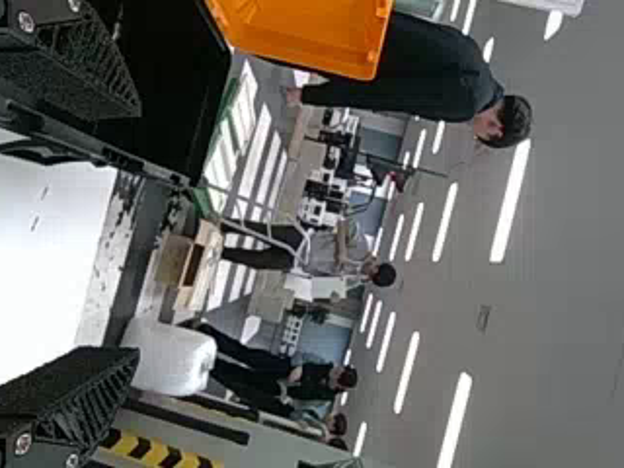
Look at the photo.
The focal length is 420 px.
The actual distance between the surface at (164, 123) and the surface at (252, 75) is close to 11 feet.
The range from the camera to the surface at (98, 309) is 7 feet.
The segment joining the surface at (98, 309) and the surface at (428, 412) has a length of 14 feet.
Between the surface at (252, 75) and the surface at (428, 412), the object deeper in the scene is the surface at (428, 412).
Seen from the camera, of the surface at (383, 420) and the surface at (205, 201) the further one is the surface at (383, 420).
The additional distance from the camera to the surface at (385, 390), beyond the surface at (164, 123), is 23 feet.
